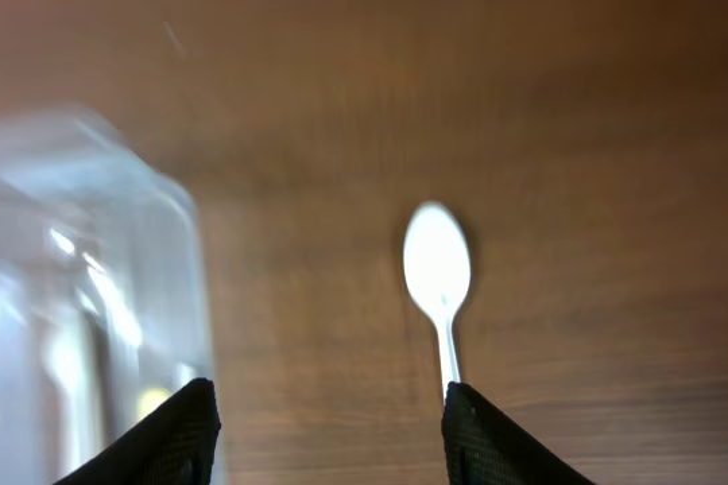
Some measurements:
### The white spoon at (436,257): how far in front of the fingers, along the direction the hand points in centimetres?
16.4

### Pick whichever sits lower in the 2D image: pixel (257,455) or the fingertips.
Pixel (257,455)

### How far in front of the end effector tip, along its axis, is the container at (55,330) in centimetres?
18.0

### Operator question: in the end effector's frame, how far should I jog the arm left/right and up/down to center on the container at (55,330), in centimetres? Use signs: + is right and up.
[-19.5, -11.4]

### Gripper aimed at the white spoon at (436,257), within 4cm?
No

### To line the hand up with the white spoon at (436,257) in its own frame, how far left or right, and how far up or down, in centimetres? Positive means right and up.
[6.3, -4.8]

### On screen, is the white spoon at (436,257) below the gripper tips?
No

